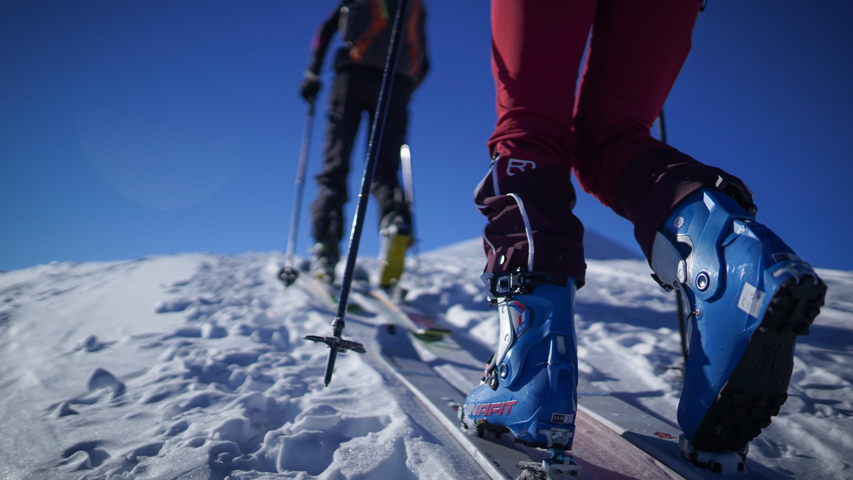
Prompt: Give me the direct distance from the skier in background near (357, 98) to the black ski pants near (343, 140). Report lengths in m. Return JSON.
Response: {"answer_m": 0.22}

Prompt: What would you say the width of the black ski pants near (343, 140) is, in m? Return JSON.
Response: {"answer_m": 0.37}

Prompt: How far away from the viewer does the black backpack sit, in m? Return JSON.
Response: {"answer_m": 2.58}

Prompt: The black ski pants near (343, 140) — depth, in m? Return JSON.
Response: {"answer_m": 2.60}

